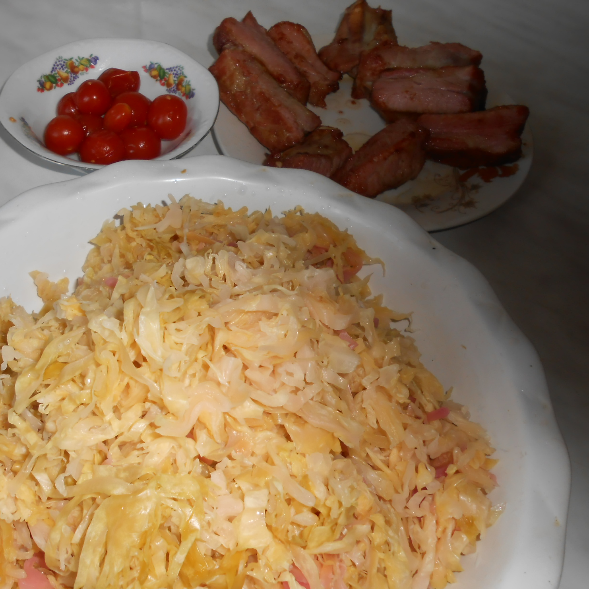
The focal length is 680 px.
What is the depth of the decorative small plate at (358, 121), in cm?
51.2
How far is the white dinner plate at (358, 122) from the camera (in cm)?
51.2
